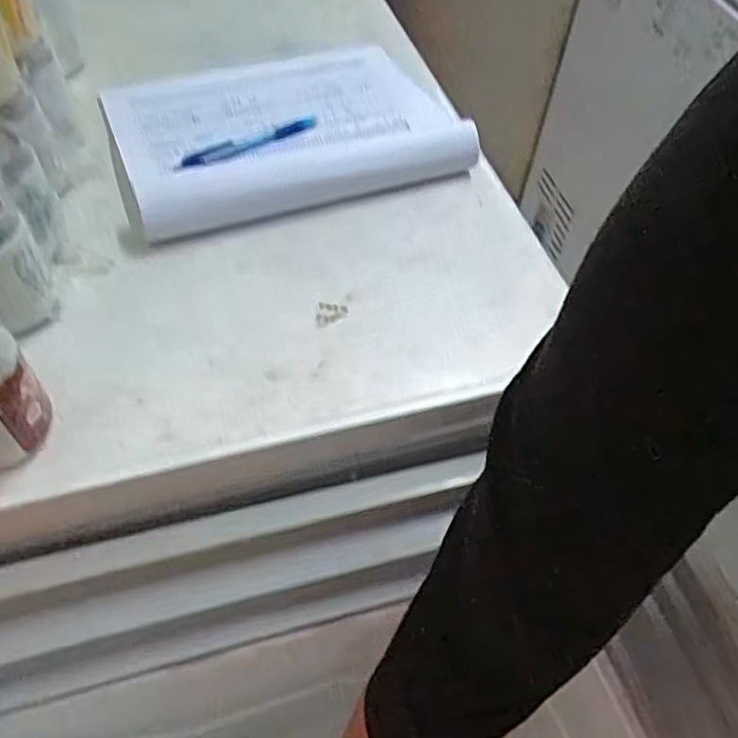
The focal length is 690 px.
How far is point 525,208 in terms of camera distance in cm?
157.6

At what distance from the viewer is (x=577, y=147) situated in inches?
55.09

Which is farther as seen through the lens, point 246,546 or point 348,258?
point 348,258

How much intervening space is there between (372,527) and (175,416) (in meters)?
0.152

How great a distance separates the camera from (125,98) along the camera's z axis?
608mm

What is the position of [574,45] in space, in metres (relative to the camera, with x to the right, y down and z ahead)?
(0.384, -0.605, 1.296)

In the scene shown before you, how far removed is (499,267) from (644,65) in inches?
35.15

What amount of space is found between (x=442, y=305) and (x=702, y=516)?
0.934 feet

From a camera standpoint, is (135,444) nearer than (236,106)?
Yes

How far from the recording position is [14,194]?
18.16 inches

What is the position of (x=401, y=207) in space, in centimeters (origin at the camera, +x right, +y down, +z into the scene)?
(2.8, -13.8, 58.9)

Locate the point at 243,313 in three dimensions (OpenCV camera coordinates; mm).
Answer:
(-93, -41, 510)

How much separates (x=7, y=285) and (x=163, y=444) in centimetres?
14.5

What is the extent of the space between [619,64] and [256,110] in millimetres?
865

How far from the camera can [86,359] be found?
0.480m

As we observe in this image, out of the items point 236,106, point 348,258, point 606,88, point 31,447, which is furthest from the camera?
point 606,88

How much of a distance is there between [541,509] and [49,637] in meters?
0.321

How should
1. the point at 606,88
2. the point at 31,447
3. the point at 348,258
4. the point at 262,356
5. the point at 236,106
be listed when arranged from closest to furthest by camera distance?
the point at 31,447, the point at 262,356, the point at 348,258, the point at 236,106, the point at 606,88

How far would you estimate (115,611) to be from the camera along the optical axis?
0.440 meters

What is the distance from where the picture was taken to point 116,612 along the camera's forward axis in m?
0.440

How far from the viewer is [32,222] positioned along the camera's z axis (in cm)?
48.6

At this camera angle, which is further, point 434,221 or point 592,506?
point 434,221

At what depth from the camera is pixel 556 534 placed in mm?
310
